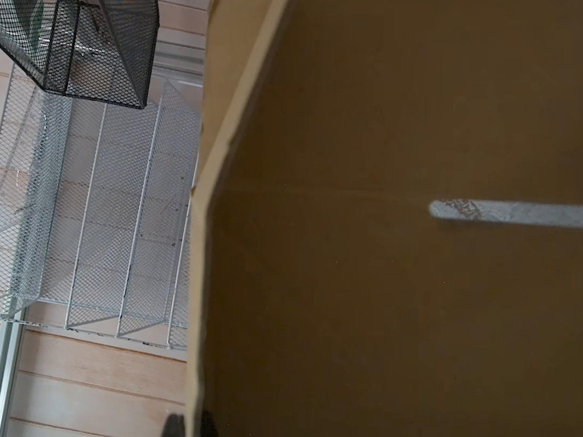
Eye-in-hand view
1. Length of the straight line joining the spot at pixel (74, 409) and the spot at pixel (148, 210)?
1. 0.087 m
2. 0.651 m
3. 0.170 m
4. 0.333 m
4.
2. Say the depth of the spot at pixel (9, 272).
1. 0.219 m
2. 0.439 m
2.
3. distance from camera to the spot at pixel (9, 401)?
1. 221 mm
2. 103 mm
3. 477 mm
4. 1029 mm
3.
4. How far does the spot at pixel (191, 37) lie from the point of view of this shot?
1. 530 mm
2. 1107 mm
1.
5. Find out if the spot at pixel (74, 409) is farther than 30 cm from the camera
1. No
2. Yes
2.
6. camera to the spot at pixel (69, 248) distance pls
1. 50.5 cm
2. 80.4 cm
1.
